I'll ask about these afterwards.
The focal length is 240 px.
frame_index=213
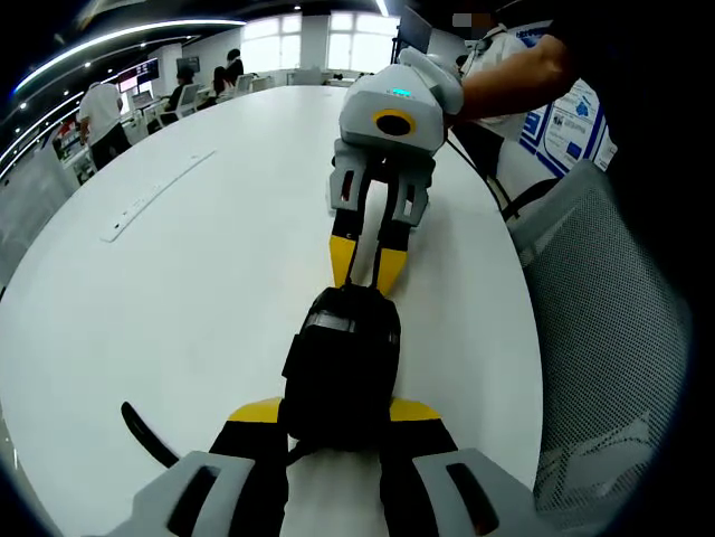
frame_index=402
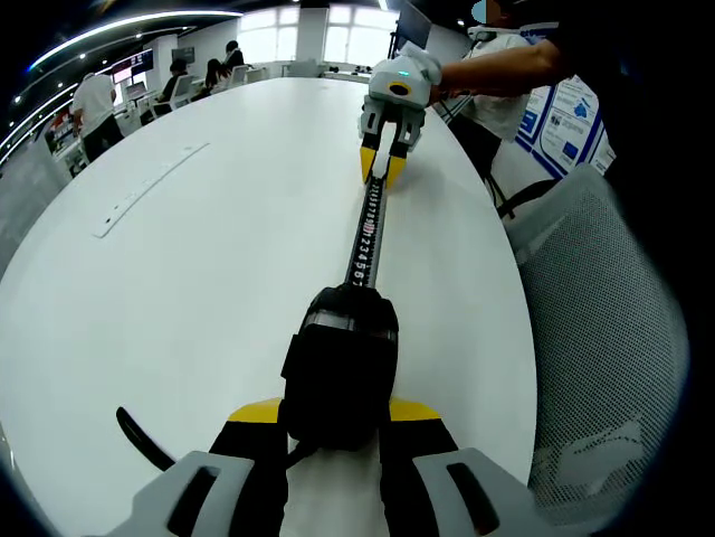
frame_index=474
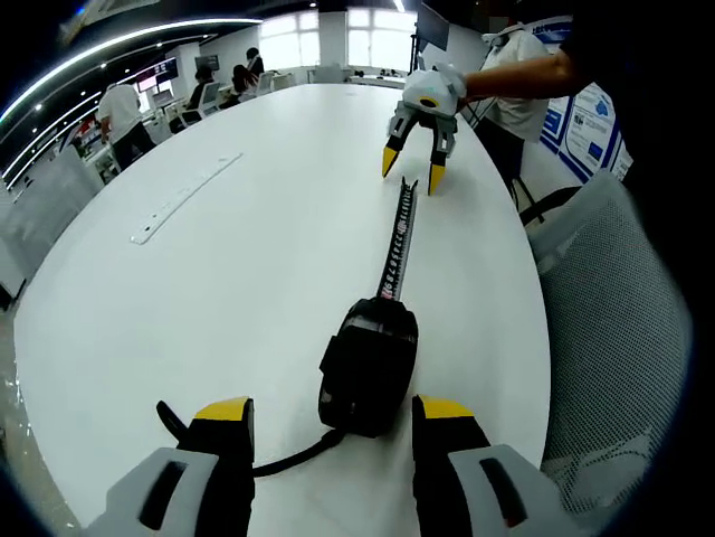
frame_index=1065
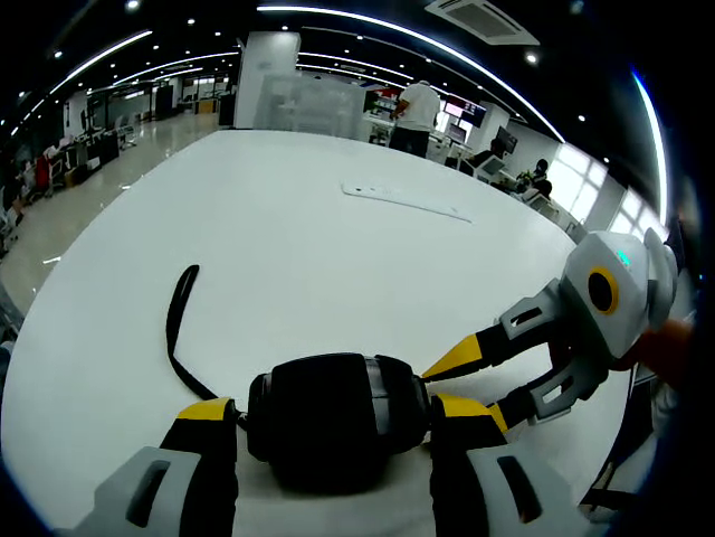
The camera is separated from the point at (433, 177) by 55.9 centimeters.
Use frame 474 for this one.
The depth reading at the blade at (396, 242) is 26.0 centimeters.
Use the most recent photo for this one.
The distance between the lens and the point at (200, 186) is 29.4 centimeters.
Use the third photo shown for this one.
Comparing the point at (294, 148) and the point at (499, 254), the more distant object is the point at (294, 148).
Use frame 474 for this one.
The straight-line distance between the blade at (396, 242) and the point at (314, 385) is 17.4 centimeters.
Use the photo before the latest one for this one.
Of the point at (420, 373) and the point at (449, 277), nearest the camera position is the point at (420, 373).
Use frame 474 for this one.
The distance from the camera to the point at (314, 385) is 17.2 centimeters.
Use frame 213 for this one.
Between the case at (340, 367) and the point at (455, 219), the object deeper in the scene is the point at (455, 219).
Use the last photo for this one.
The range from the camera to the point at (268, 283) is 19.6 centimeters.
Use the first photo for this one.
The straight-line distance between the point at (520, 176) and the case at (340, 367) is 256.4 centimeters.
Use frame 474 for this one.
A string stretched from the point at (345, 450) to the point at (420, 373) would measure 8.5 centimeters.
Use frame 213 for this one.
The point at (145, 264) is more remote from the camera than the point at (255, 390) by 5.7 centimeters.
